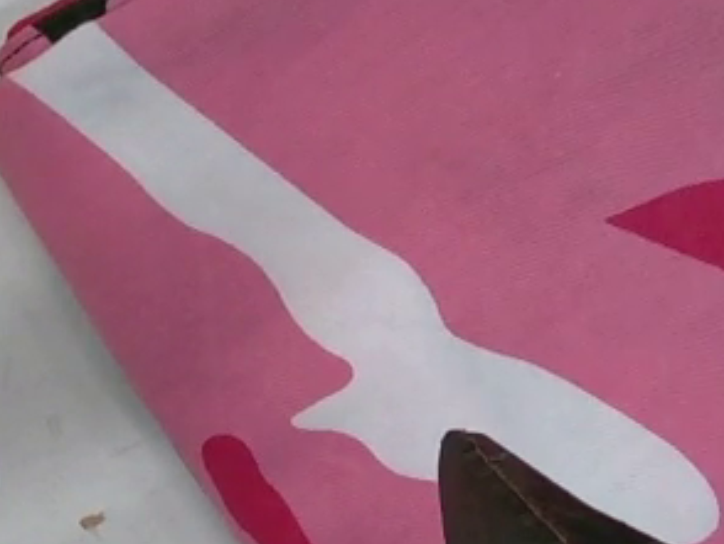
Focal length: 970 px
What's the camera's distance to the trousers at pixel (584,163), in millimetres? The camera is separated from the trousers at pixel (584,163) by 234mm.
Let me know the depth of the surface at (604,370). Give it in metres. Seen from the camera, the surface at (604,370) lies at a depth of 0.236m.
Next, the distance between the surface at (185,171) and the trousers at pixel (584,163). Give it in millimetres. The straight-line distance between the surface at (185,171) and the trousers at pixel (584,163) is 92mm.
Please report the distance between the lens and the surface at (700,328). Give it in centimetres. The surface at (700,328) sits 23.8cm from the camera.
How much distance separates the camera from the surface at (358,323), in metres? In this image, the depth of the surface at (358,323) is roughly 0.228m.
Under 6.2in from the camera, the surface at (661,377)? no
